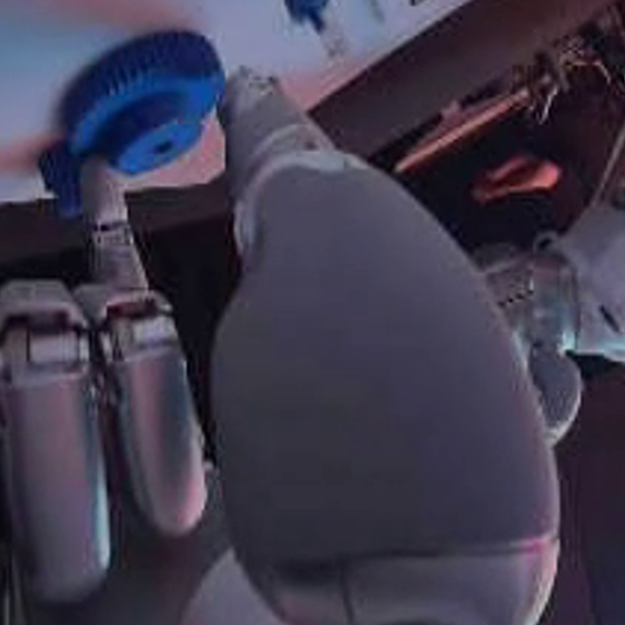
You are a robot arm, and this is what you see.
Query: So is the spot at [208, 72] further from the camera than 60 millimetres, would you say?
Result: Yes.
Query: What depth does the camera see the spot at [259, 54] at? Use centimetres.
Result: About 14.9 centimetres.
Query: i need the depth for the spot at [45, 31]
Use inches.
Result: About 2.9 inches.
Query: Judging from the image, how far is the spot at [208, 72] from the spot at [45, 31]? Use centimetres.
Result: About 5.6 centimetres.
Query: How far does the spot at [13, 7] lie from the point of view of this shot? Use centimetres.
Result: About 6.0 centimetres.
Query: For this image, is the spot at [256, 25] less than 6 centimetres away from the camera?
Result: No.
